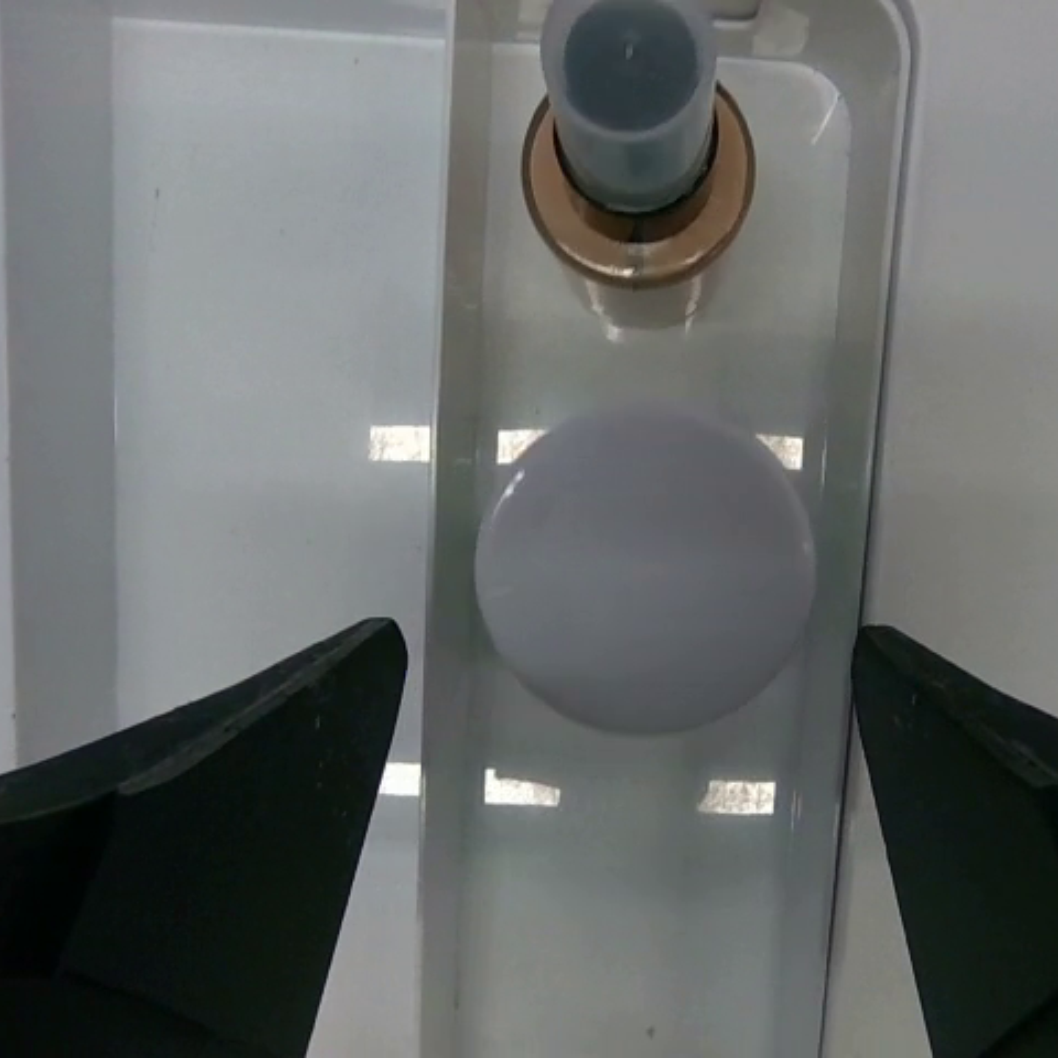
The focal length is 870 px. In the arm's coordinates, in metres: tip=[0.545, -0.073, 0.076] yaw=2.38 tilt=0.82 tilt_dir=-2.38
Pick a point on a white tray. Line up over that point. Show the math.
White tray: at (836, 441)
Where the gripper would land: (625, 607)
Gap right in the image ≈ 0.047 m
Gap up in the image ≈ 0.036 m
Image right, in the arm's axes = (cos(yaw), sin(yaw)) = (cos(2.38), sin(2.38)) = (-0.724, 0.690)
Image up, in the arm's axes = (-sin(yaw), cos(yaw)) = (-0.690, -0.724)
Move = gap right * image right + gap up * image up = 0.047 * (-0.724, 0.690) + 0.036 * (-0.690, -0.724) = (-0.059, 0.006) m
Target = tip + move = (0.545, -0.073) + (-0.059, 0.006) = (0.486, -0.067) m
Distance to move = sqrt((-0.059)^2 + 0.006^2) = 0.059 m
Already lined up (within 0.02 m)? 0.059 >= 0.02, so no
